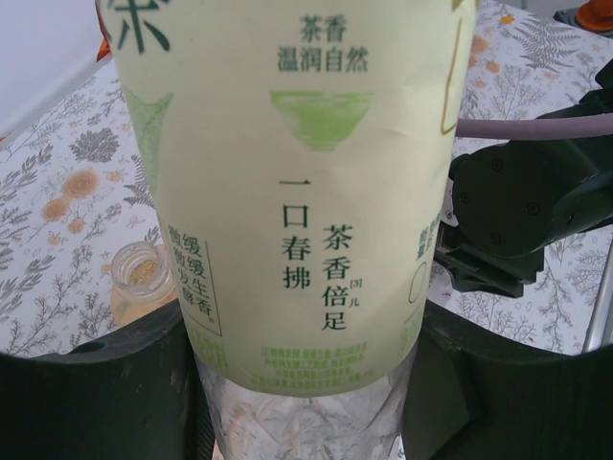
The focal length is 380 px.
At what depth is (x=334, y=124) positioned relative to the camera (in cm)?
5.6

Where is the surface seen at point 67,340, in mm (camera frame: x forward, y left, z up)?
(375, 237, -111)

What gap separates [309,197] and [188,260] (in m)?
0.029

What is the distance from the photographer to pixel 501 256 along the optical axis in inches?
7.74

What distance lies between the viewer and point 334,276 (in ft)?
0.226

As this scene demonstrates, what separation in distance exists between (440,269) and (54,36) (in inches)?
23.40

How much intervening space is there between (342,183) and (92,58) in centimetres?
66.7

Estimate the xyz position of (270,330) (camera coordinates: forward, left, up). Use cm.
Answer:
(7.5, 0.6, -2.0)

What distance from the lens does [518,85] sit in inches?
20.91

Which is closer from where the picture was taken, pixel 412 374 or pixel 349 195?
pixel 349 195

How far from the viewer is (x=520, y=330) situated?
37.9 centimetres

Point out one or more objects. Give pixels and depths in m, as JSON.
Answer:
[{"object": "pale labelled bottle", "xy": [297, 192], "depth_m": 0.060}]

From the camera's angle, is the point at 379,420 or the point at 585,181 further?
the point at 585,181

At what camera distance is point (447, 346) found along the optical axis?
3.08 inches

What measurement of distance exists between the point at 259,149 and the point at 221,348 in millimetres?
48

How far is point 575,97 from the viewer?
521 millimetres

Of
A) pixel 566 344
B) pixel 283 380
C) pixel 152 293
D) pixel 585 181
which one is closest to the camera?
pixel 283 380

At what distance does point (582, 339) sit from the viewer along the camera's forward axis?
0.374 metres
